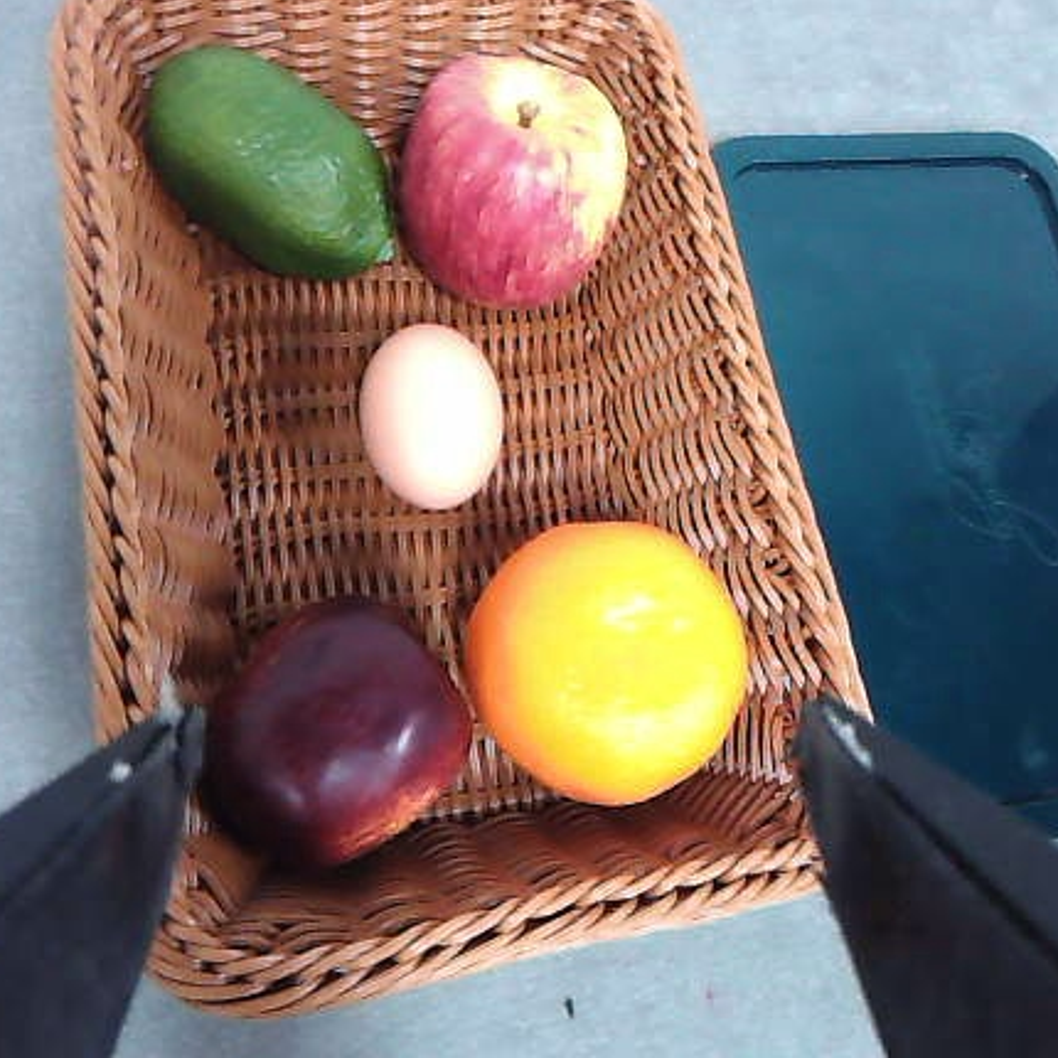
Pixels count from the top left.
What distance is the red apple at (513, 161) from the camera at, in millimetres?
322 mm
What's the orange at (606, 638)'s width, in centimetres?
7.4 cm
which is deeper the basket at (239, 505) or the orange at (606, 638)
The basket
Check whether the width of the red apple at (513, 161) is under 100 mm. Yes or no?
Yes
